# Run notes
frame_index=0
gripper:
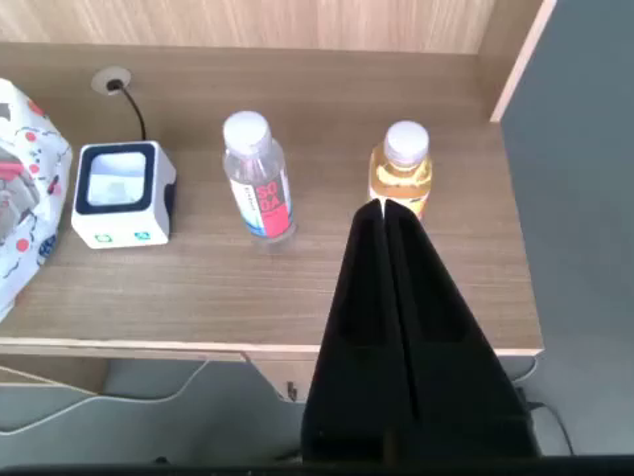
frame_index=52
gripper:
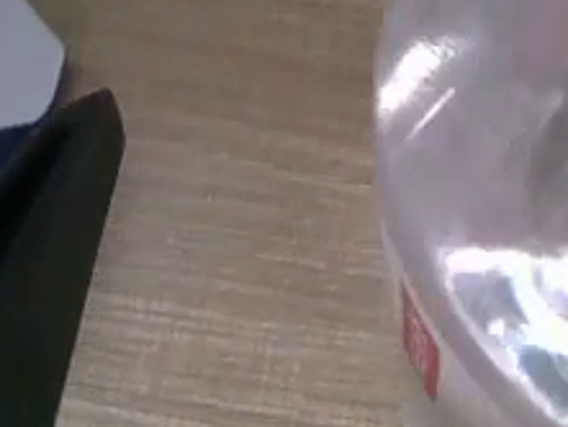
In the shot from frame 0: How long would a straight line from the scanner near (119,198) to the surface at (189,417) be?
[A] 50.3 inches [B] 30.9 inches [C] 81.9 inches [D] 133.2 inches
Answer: B
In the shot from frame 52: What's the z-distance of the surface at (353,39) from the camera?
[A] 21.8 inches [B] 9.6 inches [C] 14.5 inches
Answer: B
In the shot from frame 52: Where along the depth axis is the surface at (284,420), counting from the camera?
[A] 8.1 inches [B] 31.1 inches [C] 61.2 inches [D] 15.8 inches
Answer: A
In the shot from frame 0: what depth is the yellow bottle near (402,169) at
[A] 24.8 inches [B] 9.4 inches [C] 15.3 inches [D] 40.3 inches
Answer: C
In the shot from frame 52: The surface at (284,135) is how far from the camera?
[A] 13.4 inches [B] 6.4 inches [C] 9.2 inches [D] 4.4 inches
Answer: C
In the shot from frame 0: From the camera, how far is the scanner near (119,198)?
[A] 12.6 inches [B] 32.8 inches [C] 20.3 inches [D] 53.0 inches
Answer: C
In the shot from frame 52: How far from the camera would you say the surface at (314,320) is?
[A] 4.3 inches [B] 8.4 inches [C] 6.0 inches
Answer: B
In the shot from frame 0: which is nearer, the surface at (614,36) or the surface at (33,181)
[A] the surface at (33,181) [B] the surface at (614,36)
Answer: A
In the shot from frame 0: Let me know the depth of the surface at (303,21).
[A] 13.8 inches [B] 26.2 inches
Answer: B
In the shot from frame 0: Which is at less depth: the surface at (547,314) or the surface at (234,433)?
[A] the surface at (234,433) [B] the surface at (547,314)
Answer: A
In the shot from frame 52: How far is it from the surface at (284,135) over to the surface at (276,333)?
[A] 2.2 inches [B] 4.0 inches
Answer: A
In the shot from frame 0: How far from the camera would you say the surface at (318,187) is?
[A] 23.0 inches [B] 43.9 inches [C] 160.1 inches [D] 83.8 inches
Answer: A
